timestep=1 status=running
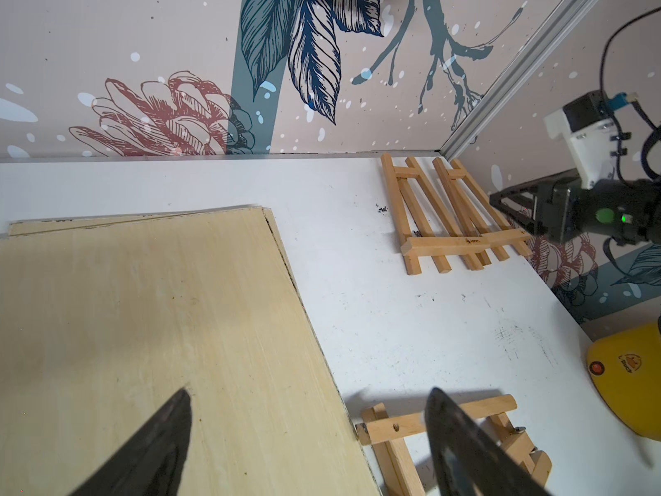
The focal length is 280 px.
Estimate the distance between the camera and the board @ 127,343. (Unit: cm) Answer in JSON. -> {"result_cm": 25.4}
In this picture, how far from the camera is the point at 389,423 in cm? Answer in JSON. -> {"result_cm": 30.7}
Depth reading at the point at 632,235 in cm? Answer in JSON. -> {"result_cm": 30.8}
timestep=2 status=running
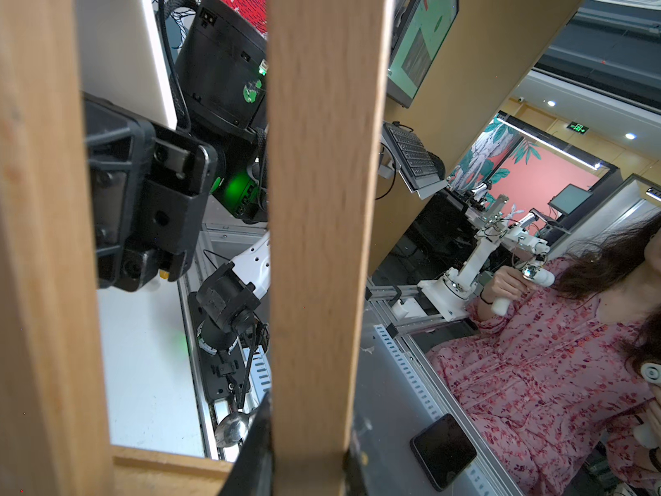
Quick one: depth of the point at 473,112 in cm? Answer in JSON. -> {"result_cm": 107.3}
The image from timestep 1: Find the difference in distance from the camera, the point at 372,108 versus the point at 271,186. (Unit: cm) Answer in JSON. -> {"result_cm": 12.8}
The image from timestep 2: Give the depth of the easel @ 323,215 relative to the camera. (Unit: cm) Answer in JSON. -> {"result_cm": 5.6}
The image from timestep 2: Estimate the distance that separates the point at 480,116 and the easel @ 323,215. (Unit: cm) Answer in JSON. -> {"result_cm": 128.6}
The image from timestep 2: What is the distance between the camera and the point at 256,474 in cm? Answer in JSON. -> {"result_cm": 6.2}
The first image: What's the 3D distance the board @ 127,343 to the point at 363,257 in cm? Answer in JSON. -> {"result_cm": 34.3}
